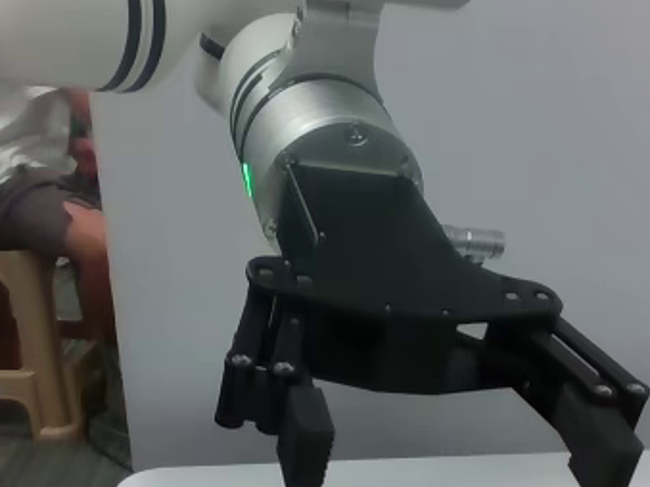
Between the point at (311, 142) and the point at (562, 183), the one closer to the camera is the point at (311, 142).
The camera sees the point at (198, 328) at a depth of 81.2 centimetres.
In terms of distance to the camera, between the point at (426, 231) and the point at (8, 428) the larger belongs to the point at (8, 428).
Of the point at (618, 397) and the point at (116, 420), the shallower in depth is the point at (618, 397).
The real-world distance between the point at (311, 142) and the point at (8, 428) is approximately 241.9 centimetres.
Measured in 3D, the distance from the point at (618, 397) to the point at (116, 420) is 241.5 centimetres.
